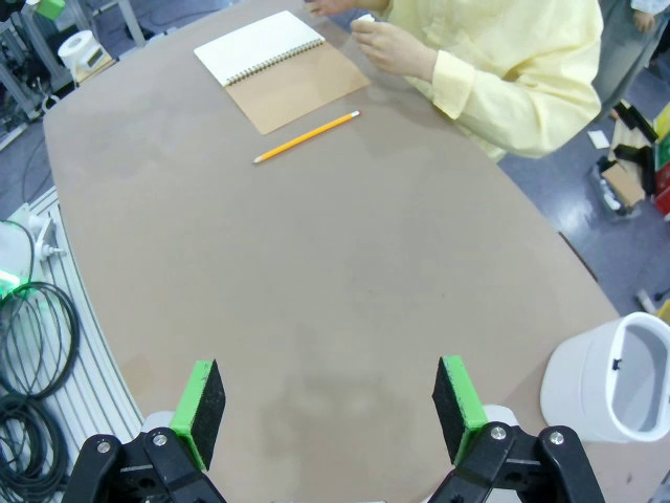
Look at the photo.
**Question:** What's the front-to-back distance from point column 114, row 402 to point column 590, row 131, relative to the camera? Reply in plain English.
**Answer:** Point column 590, row 131 sits deeper in the scene than point column 114, row 402, by 1238 millimeters.

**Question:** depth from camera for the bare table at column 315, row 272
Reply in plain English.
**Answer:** Measured from the camera, the bare table at column 315, row 272 is 462 millimeters away.

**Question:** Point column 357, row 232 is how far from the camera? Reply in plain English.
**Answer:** The distance between the lens and point column 357, row 232 is 483 millimeters.

